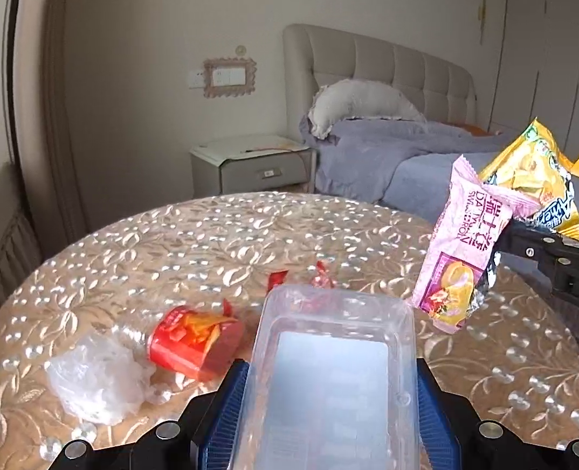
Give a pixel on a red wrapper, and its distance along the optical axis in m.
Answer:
(193, 339), 0.246 m

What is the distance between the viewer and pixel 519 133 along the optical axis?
8.924 feet

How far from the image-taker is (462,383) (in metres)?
0.253

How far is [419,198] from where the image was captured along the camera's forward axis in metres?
1.105

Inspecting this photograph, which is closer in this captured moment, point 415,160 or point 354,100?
point 415,160

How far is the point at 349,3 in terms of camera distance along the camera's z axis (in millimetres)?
1588

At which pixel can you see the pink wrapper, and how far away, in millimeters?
[466,245], 180 millimeters

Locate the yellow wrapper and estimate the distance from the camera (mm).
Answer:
(538, 175), 168 mm

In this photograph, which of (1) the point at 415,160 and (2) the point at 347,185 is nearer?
(1) the point at 415,160

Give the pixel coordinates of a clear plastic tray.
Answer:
(328, 412)

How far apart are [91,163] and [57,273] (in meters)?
1.077

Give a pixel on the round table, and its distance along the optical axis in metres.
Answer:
[164,245], 0.469 metres

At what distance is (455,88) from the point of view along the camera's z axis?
2271mm

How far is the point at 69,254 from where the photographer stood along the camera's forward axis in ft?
1.467

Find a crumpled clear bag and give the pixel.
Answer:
[96, 383]

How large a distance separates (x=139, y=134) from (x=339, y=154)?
0.895 m

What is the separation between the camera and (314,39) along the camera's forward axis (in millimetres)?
1522

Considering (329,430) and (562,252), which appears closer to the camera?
(329,430)

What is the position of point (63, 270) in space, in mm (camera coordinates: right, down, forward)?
(-336, 37, 407)

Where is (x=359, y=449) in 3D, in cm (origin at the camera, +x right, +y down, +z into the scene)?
(2.1, 6.6, 8.6)

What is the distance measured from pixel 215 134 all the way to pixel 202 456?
1644mm

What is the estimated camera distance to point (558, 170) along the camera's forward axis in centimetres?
15.6
